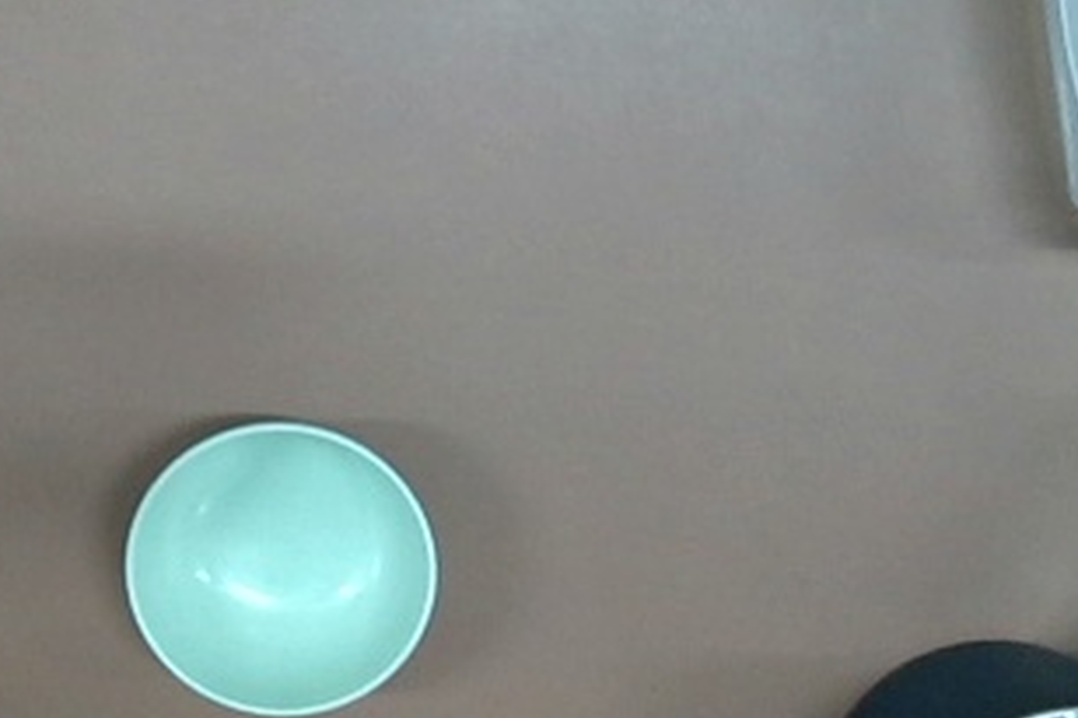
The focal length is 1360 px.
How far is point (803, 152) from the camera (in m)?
0.60
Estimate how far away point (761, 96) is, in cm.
59.1
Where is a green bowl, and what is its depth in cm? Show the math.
Location: (281, 572)
Endpoints: (127, 570), (435, 570)
Size in pixels = 435 - 127 = 308 px
Real size ≈ 14.2 cm
Distance from the camera = focal length × real size / size in pixels = 1360 × 14.2 / 308 = 62.7 cm
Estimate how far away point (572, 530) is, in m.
0.64
